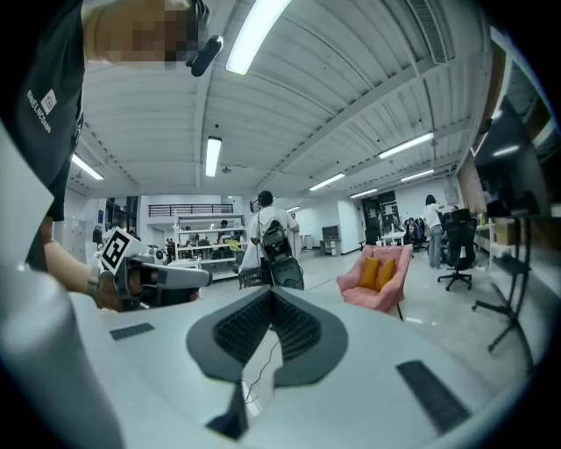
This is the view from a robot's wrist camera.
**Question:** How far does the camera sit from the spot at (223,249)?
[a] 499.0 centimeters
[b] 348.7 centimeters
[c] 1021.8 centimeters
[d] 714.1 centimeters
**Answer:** b

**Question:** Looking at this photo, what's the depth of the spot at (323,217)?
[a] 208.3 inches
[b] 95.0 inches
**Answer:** a

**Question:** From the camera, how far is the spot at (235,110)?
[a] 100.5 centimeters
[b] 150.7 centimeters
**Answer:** b

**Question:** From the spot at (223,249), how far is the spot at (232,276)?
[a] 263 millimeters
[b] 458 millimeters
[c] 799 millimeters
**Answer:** c

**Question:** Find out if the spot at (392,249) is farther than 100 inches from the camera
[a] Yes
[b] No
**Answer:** b

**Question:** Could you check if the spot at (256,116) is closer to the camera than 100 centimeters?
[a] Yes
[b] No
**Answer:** b

